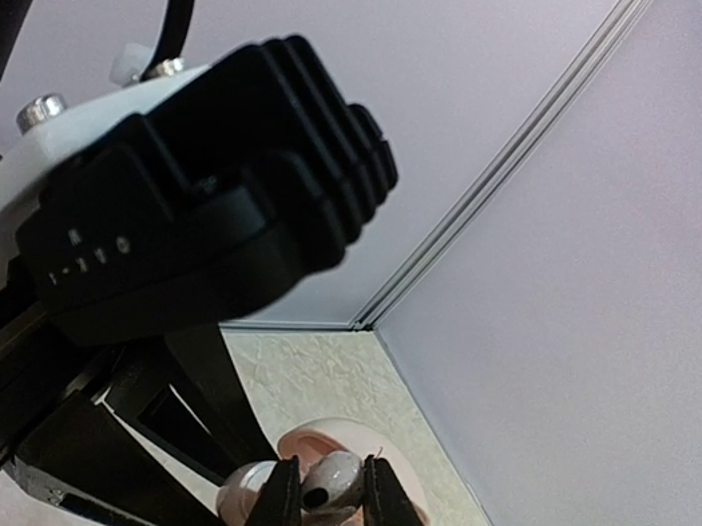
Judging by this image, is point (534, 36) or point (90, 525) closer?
point (90, 525)

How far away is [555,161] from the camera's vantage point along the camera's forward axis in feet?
2.169

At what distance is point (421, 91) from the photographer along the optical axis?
0.536 meters

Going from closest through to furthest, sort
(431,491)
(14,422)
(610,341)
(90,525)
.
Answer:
(14,422)
(90,525)
(610,341)
(431,491)

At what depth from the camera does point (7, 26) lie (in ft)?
0.273

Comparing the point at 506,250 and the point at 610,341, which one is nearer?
the point at 610,341

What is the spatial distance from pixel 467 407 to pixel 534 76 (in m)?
0.533

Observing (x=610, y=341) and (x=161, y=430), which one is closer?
(x=161, y=430)

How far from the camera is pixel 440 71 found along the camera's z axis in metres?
0.523

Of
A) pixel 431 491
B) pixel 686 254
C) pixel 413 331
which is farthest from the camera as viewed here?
pixel 413 331

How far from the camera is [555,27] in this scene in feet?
1.802

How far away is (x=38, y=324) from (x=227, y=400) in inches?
2.08

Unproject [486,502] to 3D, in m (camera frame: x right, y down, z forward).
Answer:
(0.226, 0.395, 0.663)

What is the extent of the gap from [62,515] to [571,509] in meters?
0.657

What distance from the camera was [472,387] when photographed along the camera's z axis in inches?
28.26

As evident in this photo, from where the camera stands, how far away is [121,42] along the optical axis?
32.4 cm

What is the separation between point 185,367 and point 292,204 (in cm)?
8.1

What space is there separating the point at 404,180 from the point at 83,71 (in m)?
0.449

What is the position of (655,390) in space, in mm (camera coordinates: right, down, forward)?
(419, 177, 515)

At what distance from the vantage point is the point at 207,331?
0.378 feet

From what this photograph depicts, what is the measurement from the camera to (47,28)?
28.1 cm

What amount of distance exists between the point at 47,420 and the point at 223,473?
71 millimetres

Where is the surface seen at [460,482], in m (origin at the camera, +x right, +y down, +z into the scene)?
(0.180, 0.355, 0.670)
